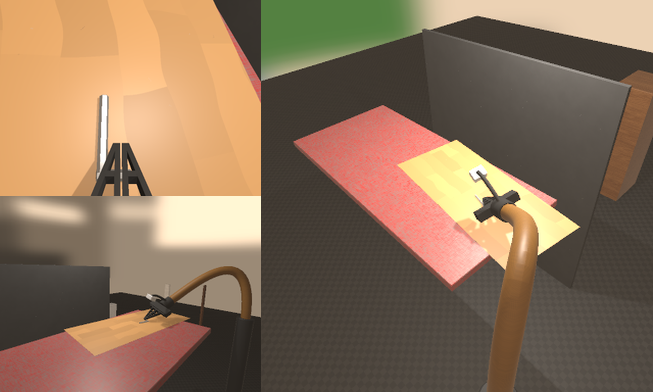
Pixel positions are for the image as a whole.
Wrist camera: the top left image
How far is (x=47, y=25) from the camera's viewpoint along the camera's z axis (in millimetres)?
154

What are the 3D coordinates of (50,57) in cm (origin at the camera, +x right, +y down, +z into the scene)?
(-7.1, -3.6, 14.3)

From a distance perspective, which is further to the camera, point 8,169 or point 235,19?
point 235,19

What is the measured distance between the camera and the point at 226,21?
57.8 centimetres

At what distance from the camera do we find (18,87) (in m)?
0.13

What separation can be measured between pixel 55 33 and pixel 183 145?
0.15m

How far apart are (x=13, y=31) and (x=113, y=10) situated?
0.335ft

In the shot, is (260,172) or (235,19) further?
(235,19)

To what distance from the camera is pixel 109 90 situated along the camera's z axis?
0.15 metres

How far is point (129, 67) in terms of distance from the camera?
6.39 inches

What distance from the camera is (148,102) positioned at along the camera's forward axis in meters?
0.15

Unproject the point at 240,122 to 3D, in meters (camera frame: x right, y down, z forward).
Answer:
(0.108, 0.024, 0.176)

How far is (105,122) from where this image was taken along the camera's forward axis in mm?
129

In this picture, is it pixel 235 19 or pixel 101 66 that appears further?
pixel 235 19

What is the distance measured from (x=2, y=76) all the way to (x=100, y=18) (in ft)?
0.35

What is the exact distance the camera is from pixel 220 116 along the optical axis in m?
0.17

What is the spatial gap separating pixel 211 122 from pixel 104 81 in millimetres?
108

